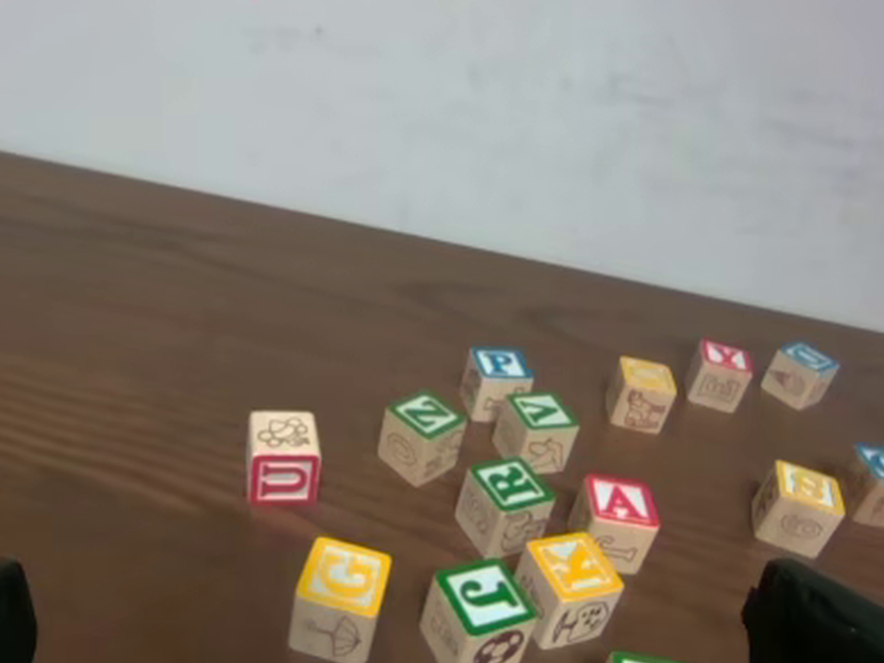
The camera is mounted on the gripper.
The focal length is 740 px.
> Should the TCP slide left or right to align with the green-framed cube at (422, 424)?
right
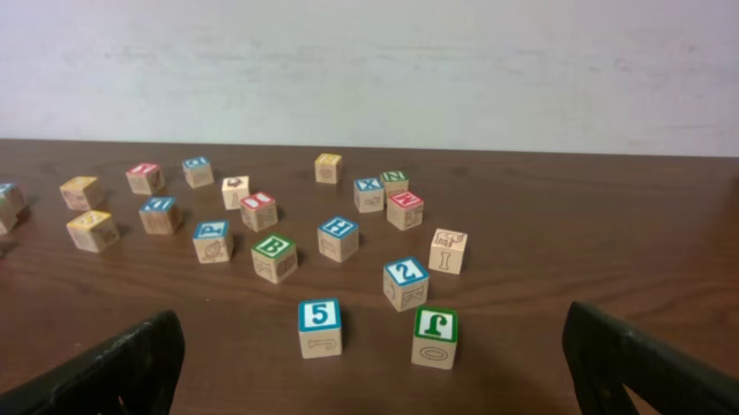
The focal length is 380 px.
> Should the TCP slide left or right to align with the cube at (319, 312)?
left
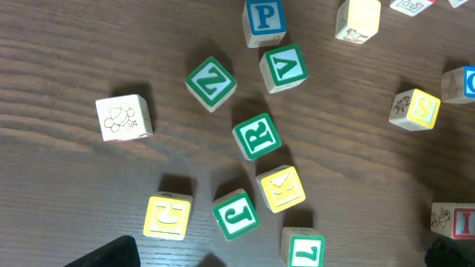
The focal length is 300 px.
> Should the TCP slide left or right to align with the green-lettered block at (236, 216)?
left
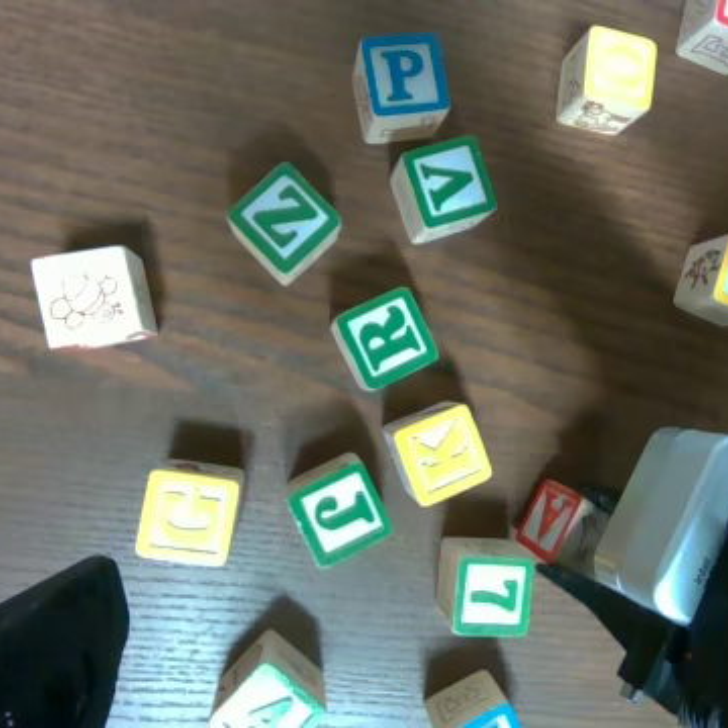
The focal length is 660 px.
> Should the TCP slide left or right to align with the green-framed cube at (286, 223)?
left
